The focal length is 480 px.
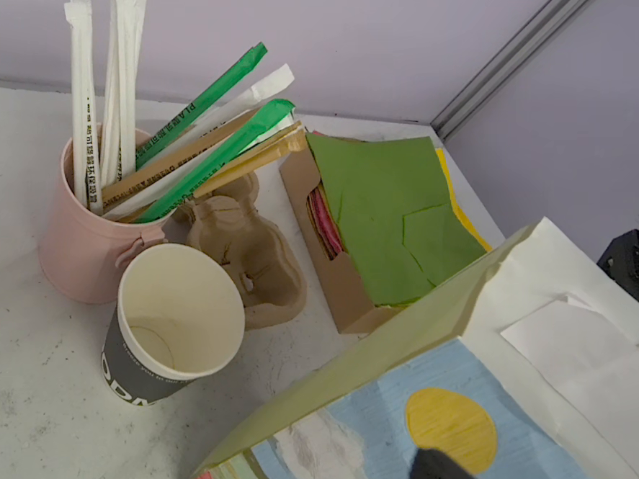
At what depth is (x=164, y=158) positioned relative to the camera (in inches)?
13.20

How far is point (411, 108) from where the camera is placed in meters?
0.875

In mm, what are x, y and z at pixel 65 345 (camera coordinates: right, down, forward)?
(-199, 81, 355)

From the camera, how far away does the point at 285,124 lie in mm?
308

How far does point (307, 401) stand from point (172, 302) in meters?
0.149

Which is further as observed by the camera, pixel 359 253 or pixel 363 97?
pixel 363 97

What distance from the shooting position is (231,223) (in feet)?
1.493

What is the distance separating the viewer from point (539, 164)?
2.776ft

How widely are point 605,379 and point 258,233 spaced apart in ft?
0.897

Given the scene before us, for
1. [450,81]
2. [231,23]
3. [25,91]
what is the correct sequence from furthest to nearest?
[450,81] > [231,23] > [25,91]

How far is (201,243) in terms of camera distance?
0.434 meters

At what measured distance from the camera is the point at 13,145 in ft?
1.353

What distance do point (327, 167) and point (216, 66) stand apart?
19.1 cm

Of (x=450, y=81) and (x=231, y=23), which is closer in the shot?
(x=231, y=23)

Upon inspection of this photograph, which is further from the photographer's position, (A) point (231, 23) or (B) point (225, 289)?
(A) point (231, 23)

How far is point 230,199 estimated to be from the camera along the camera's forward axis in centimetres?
46.7

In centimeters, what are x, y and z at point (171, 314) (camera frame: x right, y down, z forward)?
(-11.7, 5.6, 37.6)

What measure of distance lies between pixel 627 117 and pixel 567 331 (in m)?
0.578

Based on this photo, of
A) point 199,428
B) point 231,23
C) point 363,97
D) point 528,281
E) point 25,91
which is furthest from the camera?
point 363,97

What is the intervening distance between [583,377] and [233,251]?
0.905 feet

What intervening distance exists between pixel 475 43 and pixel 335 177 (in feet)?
1.220

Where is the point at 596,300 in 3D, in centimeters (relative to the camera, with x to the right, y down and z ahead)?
(12.1, 2.5, 27.6)

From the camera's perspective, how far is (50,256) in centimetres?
35.5
